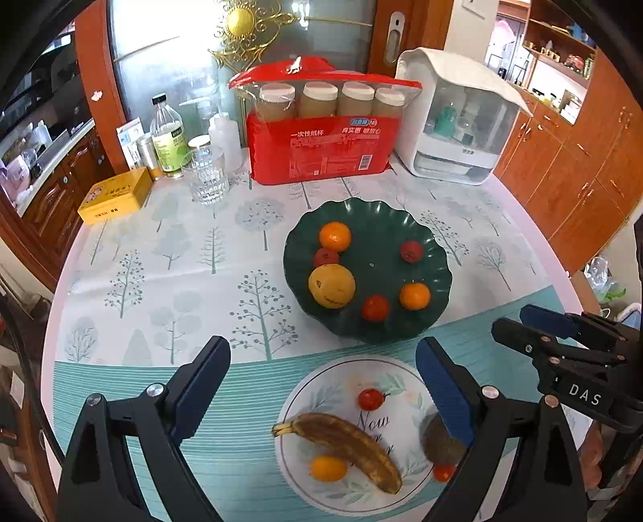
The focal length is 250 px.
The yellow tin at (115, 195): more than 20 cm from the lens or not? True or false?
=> true
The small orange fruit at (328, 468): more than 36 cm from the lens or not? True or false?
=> false
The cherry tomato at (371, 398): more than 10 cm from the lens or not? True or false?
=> true
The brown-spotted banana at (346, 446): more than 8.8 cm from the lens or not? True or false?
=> true
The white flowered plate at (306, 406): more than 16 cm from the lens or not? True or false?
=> true
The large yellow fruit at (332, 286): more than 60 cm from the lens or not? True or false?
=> false
